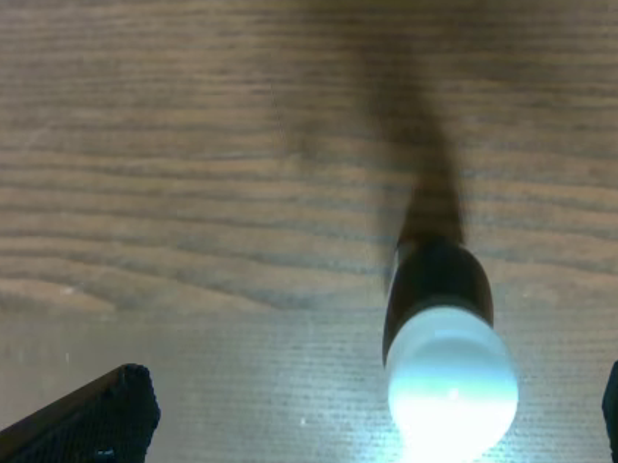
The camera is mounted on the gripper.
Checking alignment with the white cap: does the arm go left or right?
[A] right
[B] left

[A] right

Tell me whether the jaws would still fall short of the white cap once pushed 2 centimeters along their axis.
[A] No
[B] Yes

[A] No

